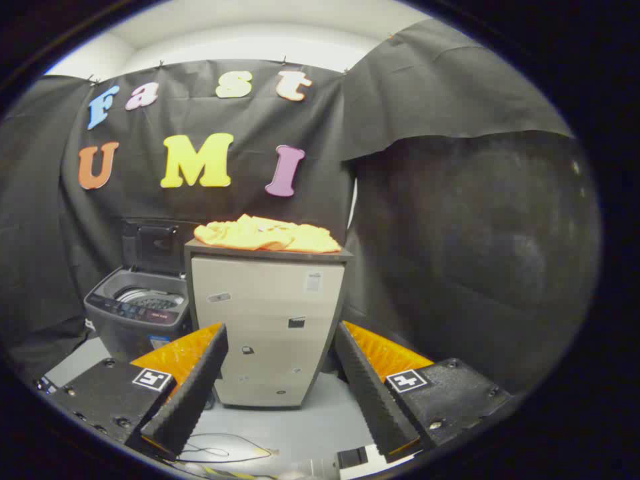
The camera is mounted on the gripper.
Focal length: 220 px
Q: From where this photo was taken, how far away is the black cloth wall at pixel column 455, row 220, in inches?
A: about 20.3 in
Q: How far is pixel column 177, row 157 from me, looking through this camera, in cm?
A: about 79.3 cm
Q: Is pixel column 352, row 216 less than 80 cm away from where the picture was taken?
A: no
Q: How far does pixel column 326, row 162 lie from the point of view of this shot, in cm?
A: about 102.5 cm
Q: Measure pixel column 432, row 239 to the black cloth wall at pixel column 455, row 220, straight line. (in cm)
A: about 10.8 cm
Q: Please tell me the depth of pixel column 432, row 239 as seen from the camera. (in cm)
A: about 59.6 cm
